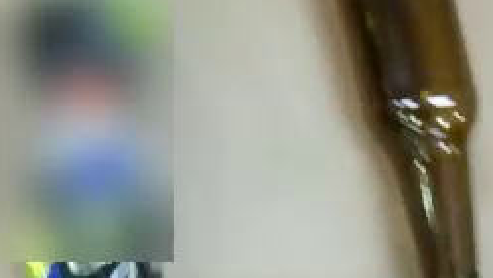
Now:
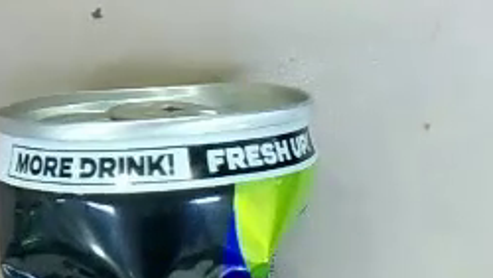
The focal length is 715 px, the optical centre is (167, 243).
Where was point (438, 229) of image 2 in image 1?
[223, 78]
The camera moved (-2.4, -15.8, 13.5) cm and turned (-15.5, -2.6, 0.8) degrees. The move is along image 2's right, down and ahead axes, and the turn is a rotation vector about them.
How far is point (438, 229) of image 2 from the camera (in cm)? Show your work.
Match in image 1: (223, 78)
Lens distortion: too large to triangulate
Estimated depth: about 15.6 cm
